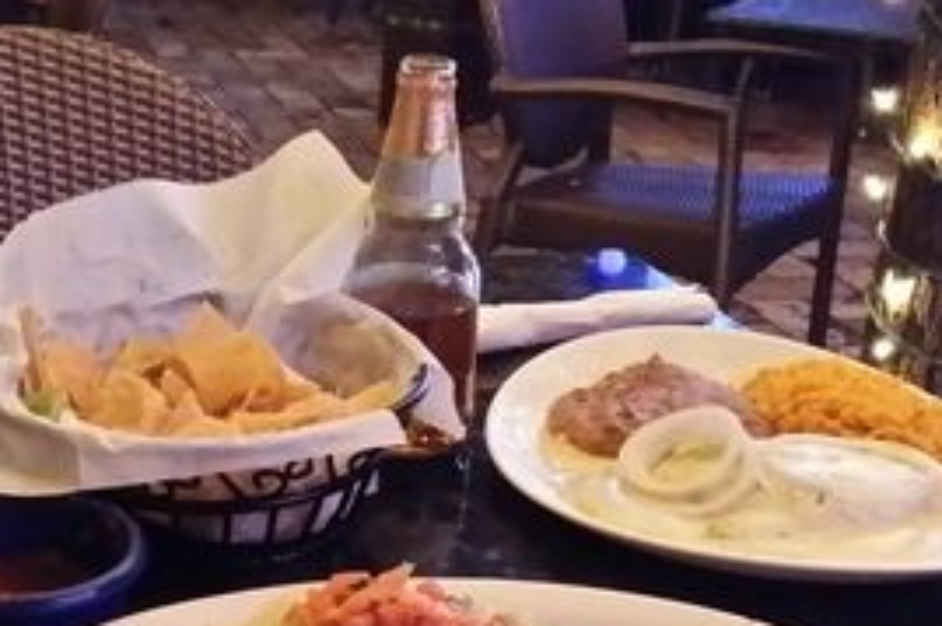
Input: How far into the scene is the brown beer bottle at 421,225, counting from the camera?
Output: In this image, the depth of the brown beer bottle at 421,225 is roughly 150.8 cm.
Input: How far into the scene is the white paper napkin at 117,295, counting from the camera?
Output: In this image, the depth of the white paper napkin at 117,295 is roughly 153.9 cm.
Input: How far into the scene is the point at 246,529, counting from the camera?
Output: In this image, the depth of the point at 246,529 is roughly 138.7 cm.
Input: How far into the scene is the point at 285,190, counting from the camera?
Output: In this image, the depth of the point at 285,190 is roughly 159.4 cm.
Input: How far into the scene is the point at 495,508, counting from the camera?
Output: In this image, the depth of the point at 495,508 is roughly 150.0 cm.
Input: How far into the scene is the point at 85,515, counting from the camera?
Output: In this image, the depth of the point at 85,515 is roughly 134.9 cm.
